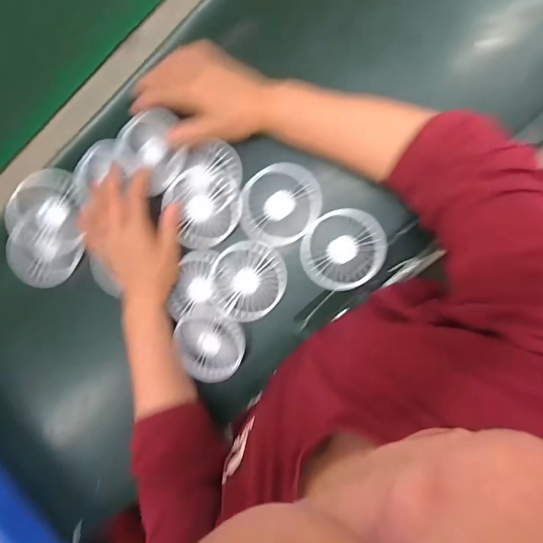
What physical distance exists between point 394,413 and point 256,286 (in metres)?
0.236

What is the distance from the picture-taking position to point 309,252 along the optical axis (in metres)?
0.443

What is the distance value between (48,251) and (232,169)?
26.5 centimetres

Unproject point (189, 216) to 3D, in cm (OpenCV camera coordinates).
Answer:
(-9.8, -6.6, 45.1)

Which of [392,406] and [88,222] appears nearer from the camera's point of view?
[392,406]

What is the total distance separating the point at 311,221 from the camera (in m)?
0.444

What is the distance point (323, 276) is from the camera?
44.6 centimetres

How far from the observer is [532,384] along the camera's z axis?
19.0 cm

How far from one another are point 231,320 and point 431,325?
23.5 cm

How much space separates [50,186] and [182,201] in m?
0.158

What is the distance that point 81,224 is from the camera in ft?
1.538

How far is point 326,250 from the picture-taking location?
44.3 cm

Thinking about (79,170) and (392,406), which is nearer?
(392,406)

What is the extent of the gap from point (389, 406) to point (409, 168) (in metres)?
0.225

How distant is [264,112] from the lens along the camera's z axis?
0.399 metres

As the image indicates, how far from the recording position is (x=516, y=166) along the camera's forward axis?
0.309m

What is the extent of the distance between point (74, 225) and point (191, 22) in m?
0.281

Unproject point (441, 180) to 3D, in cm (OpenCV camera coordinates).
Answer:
(15.1, -8.1, 33.4)

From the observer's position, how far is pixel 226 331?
45.5 centimetres

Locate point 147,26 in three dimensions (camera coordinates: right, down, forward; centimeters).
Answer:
(-14.7, -29.0, 44.5)
